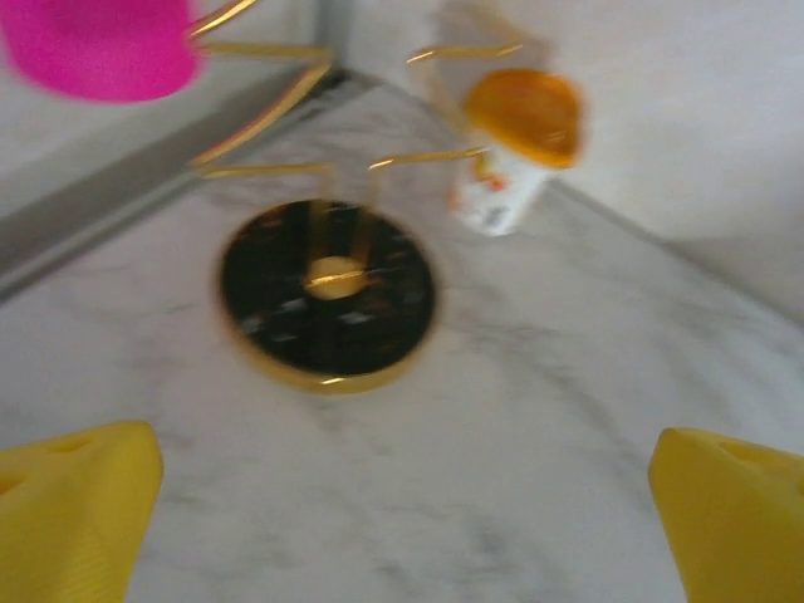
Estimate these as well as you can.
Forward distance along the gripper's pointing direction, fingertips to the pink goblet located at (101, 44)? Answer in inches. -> about 6.5 in
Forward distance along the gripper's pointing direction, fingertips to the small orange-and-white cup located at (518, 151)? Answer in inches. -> about 11.1 in
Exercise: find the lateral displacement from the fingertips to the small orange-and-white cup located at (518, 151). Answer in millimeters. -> right: 76 mm
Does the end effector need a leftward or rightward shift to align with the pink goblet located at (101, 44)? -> left
